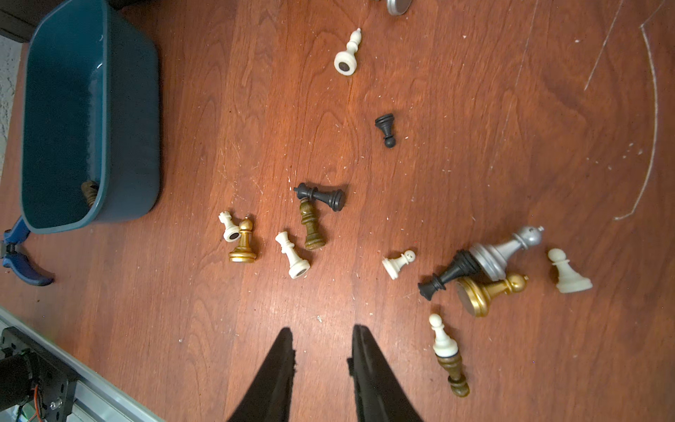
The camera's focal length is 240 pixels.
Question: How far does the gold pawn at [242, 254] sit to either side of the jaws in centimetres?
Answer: Left 7.8 cm

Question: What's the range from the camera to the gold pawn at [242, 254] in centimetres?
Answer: Roughly 21.7 cm

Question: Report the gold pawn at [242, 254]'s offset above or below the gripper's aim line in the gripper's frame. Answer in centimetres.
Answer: Down 4.4 cm

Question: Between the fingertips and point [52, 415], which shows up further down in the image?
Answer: Point [52, 415]

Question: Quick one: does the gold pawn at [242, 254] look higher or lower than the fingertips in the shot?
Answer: Higher

